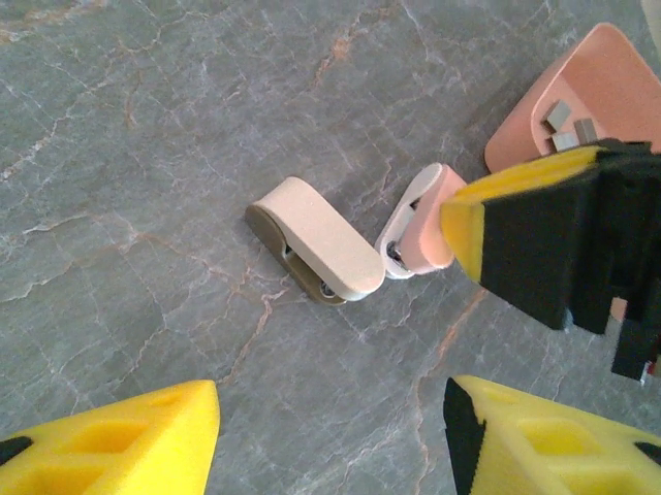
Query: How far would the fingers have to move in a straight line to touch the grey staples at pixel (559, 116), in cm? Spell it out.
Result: twenty-nine centimetres
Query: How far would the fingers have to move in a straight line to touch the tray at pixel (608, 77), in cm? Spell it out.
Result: thirty-two centimetres
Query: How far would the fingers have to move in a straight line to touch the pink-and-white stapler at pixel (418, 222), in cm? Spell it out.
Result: twelve centimetres
